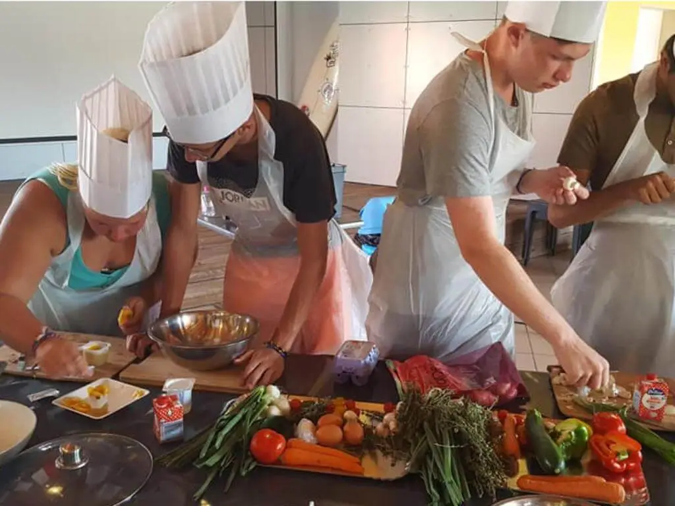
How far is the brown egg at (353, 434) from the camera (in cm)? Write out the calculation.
Edge pixels: (354, 421), (354, 445)
Physical size: about 4.2 cm
Size in pixels = 445 - 421 = 24 px
Focal length: about 640 px
Depth = focal length * physical size / size in pixels = 640 * 4.2 / 24 = 112.0 cm
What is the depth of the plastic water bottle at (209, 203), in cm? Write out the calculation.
Edge pixels: (207, 186), (207, 217)
Physical size: about 22.4 cm
Size in pixels = 217 - 186 = 31 px
Depth = focal length * physical size / size in pixels = 640 * 22.4 / 31 = 462.5 cm
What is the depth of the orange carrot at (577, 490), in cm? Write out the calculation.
Edge pixels: (518, 477), (626, 493)
Physical size: about 16.8 cm
Size in pixels = sqrt((626 - 518)^2 + (493 - 477)^2) = 109 px
Depth = focal length * physical size / size in pixels = 640 * 16.8 / 109 = 98.6 cm
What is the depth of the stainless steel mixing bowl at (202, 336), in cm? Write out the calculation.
Edge pixels: (147, 331), (258, 331)
Physical size: about 25.9 cm
Size in pixels = 258 - 147 = 111 px
Depth = focal length * physical size / size in pixels = 640 * 25.9 / 111 = 149.3 cm
